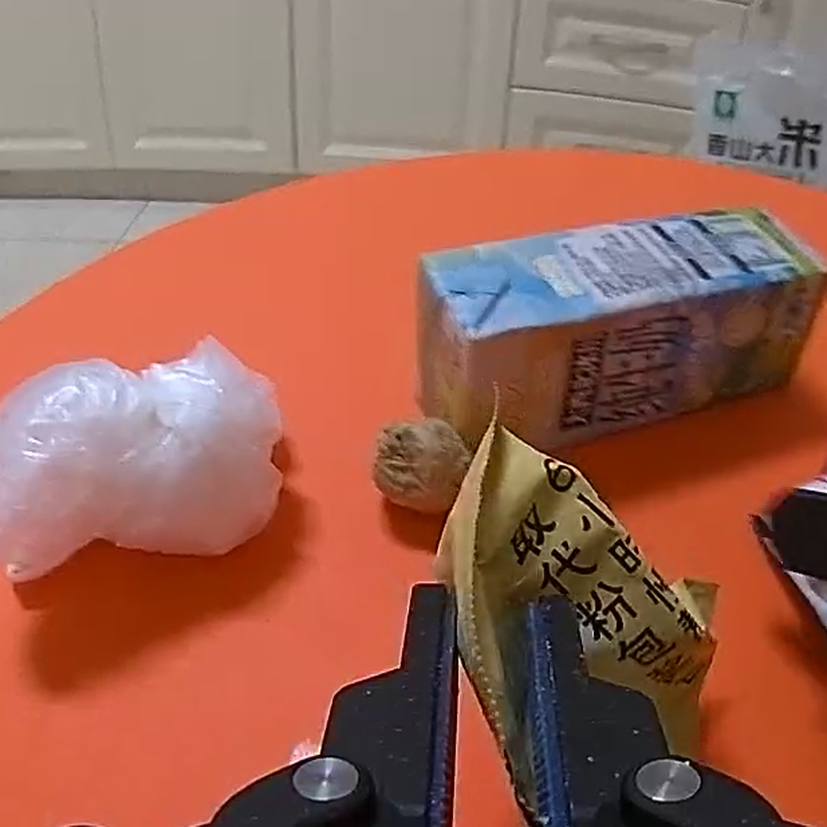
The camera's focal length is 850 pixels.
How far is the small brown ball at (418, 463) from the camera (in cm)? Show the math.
True size ≈ 2.5 cm
Edge pixels: (406, 508), (432, 419)
Apparent size = √((432 - 406)² + (508 - 419)²) = 93 px
Distance from the camera = focal length · true size / apparent size = 850 · 2.5 / 93 = 22.8 cm
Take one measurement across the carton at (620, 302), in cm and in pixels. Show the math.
True size ≈ 6.3 cm
Edge pixels: (608, 223), (640, 426)
Apparent size = √((640 - 608)² + (426 - 223)²) = 206 px
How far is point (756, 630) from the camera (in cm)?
21.5
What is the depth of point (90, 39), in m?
1.55
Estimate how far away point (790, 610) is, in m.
0.22
